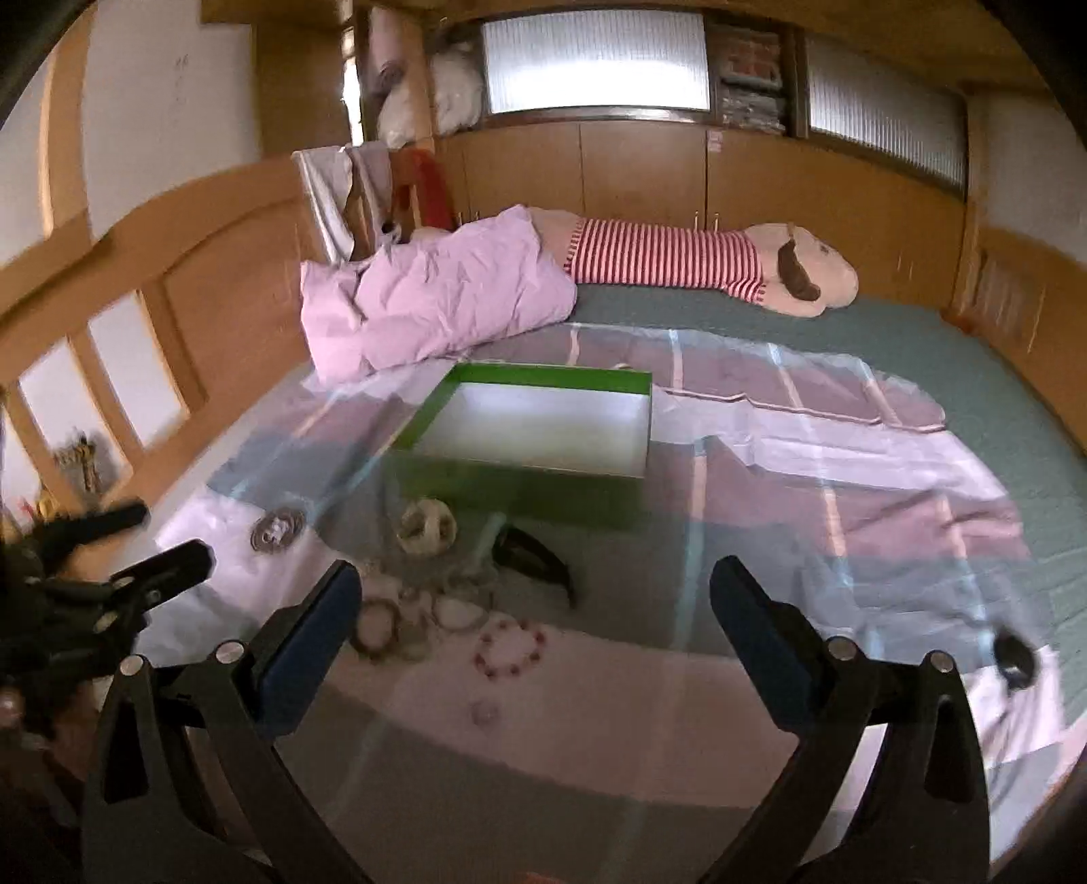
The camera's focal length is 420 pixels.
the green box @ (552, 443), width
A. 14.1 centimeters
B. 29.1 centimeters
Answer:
B. 29.1 centimeters
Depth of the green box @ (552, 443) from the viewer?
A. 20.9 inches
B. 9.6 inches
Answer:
A. 20.9 inches
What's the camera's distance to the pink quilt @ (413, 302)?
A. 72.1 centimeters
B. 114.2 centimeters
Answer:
A. 72.1 centimeters
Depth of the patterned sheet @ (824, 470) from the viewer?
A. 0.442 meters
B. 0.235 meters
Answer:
A. 0.442 meters
